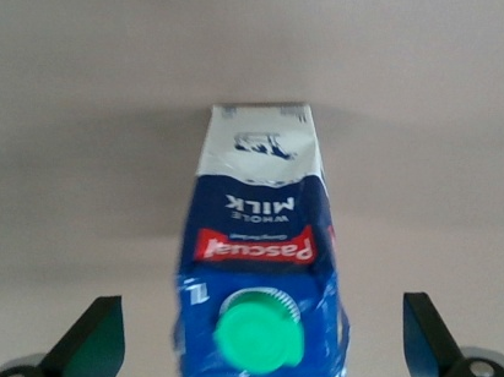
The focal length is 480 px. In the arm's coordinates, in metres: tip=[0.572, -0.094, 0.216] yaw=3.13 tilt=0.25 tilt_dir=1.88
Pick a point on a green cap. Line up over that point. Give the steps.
Green cap: at (260, 328)
Going straight down, the gripper lands at: (256, 137)
Error right in the picture ≈ -0.002 m
Error up in the picture ≈ -0.027 m
Picture right, in the arm's axes = (cos(yaw), sin(yaw)) = (cos(3.13), sin(3.13)) = (-1.000, 0.012)
Picture up, in the arm's axes = (-sin(yaw), cos(yaw)) = (-0.012, -1.000)
Move = error right · picture right + error up · picture up = -0.002 · (-1.000, 0.012) + (-0.027) · (-0.012, -1.000) = (0.002, 0.027) m
New position = tip + move = (0.572, -0.094) + (0.002, 0.027) = (0.574, -0.067) m
Distance to move = √(0.002² + 0.027²) = 0.027 m
Lined up before the move (within 0.02 m)? 0.027 ≥ 0.02, so no
